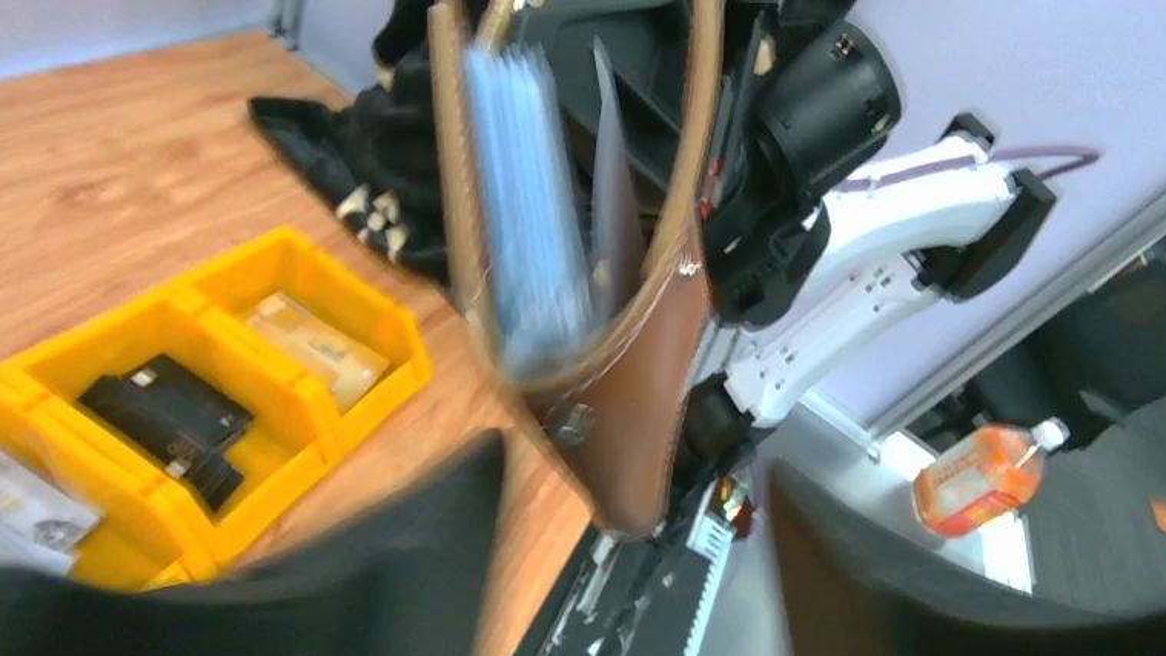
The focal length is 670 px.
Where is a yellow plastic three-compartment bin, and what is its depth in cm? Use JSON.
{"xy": [177, 541], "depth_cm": 41.5}
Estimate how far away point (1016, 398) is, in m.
2.257
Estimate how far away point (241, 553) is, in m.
0.476
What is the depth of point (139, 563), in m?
0.440
